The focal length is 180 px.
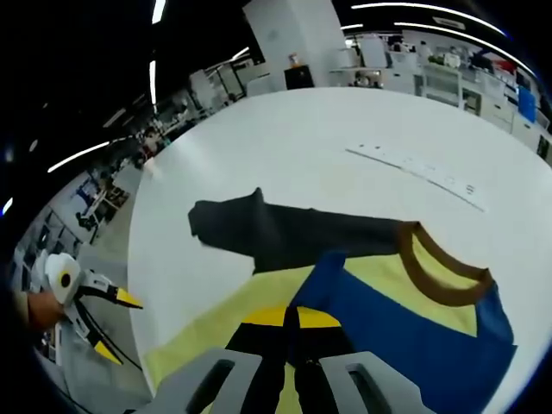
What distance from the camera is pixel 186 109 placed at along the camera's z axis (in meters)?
4.114

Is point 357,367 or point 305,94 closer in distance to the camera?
point 357,367

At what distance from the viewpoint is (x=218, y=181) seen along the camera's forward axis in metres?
0.415

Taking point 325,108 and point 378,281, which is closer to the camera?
point 378,281

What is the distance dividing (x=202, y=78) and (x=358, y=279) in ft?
19.993

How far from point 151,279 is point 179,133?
5.359 m

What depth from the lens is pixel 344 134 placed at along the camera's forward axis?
38.2 cm

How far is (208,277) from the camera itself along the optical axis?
24.2cm

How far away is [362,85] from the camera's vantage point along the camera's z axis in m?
1.841

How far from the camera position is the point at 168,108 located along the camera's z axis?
12.548 ft

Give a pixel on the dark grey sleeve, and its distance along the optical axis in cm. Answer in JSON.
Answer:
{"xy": [285, 229], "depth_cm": 25.0}

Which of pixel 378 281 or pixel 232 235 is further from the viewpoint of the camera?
pixel 232 235

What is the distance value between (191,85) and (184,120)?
3.698ft

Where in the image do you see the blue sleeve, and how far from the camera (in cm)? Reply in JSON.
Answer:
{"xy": [405, 332], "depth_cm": 11.7}

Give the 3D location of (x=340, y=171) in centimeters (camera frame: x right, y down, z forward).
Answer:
(9.5, -8.7, 29.8)

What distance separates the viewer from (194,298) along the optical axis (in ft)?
0.736

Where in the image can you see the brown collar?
(440,276)

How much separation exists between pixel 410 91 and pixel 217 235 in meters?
2.200

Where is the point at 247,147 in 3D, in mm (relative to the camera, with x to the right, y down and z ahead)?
(-113, -217, 499)

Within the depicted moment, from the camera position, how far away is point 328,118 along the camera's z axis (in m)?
0.473
